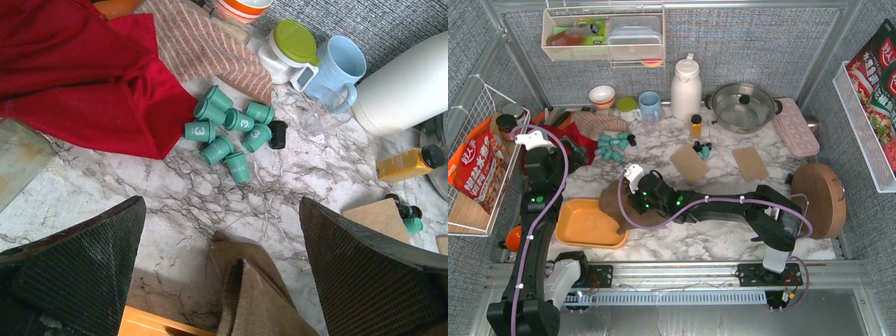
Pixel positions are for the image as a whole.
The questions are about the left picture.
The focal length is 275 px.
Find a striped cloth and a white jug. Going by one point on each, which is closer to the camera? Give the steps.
Striped cloth: at (203, 49), depth ≈ 41.7 cm
White jug: at (406, 84), depth ≈ 48.5 cm
Comparison: 41.7 < 48.5
Closer: striped cloth
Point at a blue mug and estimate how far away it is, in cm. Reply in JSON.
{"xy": [339, 70], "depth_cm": 46.5}
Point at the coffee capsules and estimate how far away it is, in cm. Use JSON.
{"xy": [240, 120], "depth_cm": 42.5}
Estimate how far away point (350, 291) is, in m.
0.09
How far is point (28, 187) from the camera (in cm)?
31.4
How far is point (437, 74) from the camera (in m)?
0.45
